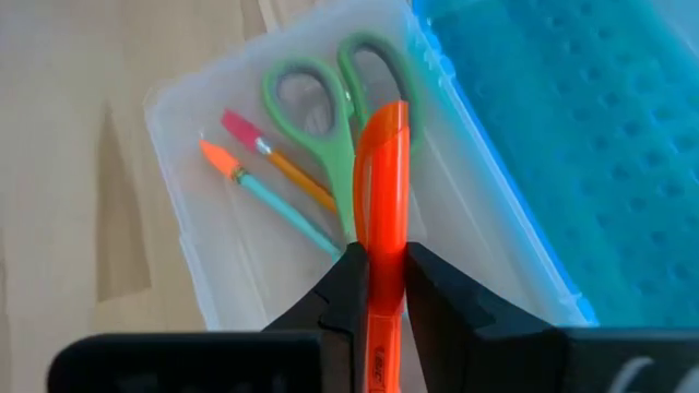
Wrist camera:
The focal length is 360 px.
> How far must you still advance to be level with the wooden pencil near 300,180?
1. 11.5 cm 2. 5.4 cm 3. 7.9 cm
3
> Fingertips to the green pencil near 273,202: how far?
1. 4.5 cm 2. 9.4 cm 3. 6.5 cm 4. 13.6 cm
2
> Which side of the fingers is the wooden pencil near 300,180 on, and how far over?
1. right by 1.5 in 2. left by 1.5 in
2
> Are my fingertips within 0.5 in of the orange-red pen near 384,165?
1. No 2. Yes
1
